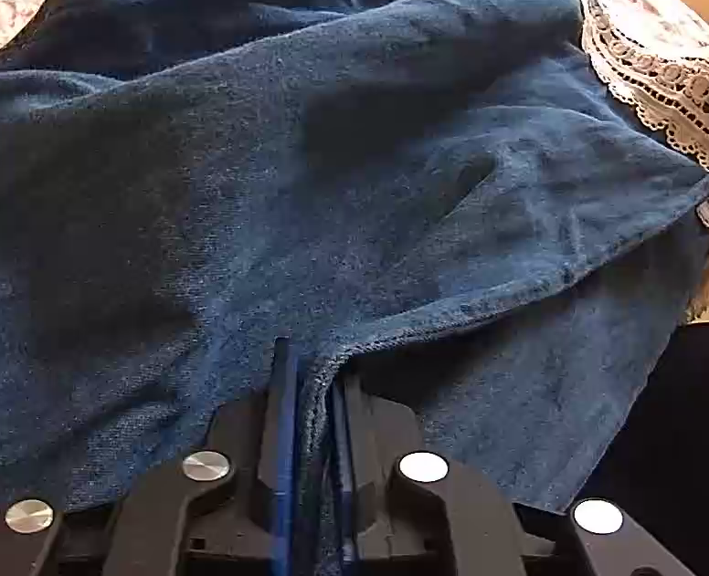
Comparing how far the spot at (x=576, y=58) and the spot at (x=633, y=370) are from the camera, the farther is the spot at (x=576, y=58).
Comparing how far the spot at (x=262, y=538) and the spot at (x=471, y=129) are from the camera, the farther is the spot at (x=471, y=129).
Comparing how far the spot at (x=0, y=485) and the spot at (x=197, y=404) are from the camera, the farther is the spot at (x=197, y=404).
The spot at (x=233, y=346) sits 122 mm from the camera.
